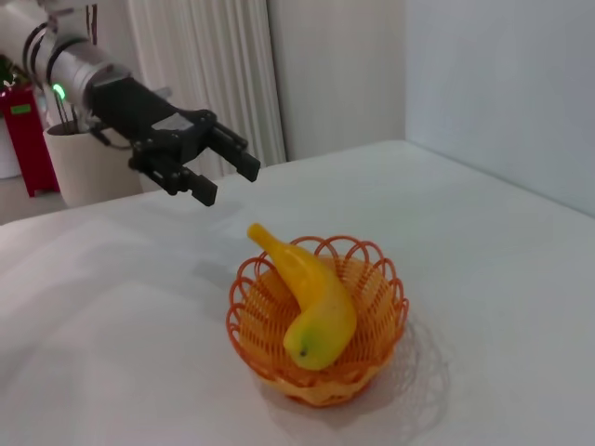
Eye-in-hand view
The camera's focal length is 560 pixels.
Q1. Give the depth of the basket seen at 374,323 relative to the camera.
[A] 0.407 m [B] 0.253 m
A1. A

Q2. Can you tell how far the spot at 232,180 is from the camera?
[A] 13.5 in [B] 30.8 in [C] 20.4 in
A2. B

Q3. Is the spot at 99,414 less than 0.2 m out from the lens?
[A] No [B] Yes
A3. A

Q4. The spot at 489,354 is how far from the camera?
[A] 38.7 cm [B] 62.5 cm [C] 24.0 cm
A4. A

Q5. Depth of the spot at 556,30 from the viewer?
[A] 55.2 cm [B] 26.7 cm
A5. A

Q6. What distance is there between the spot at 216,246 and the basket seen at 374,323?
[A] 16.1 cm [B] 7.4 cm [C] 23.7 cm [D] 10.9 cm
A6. C

